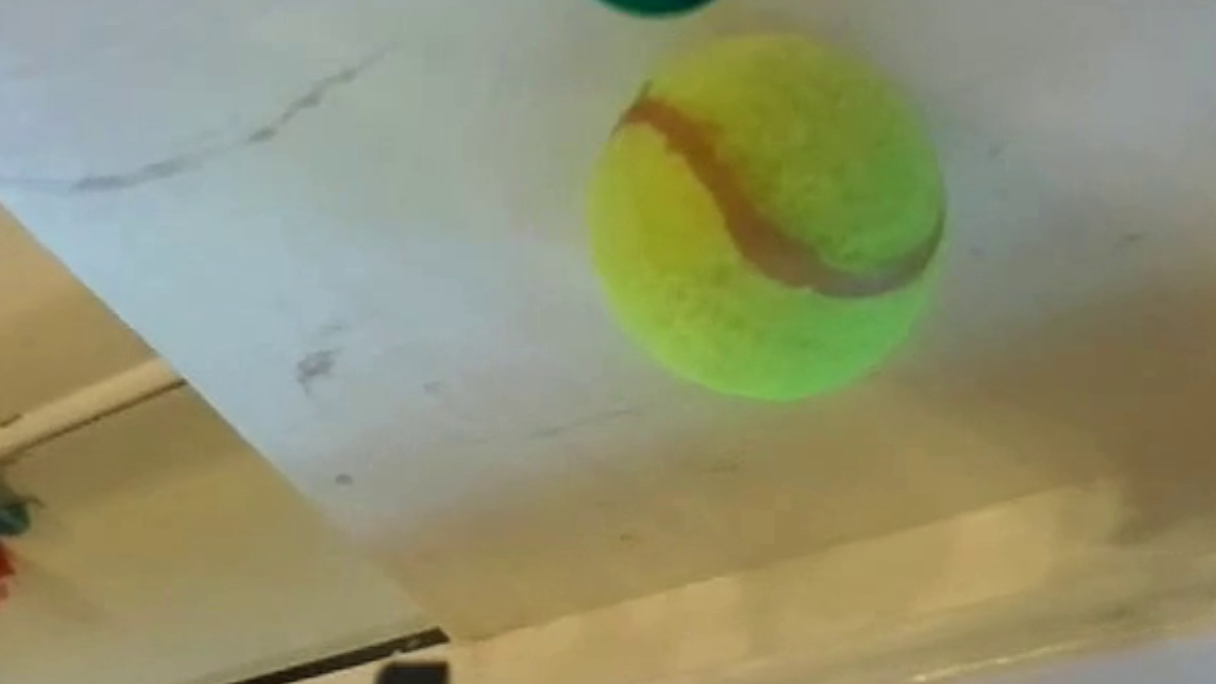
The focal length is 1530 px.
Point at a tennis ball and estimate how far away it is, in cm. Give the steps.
Location: (764, 176)
Opposite edges: (688, 380), (849, 58)
Apparent size = √((849 - 688)² + (380 - 58)²) = 360 px
True size ≈ 5.9 cm
Distance from the camera = focal length × true size / apparent size = 1530 × 5.9 / 360 = 25.1 cm
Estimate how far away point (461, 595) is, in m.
0.423
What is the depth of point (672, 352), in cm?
26.4
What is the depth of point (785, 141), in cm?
24.2
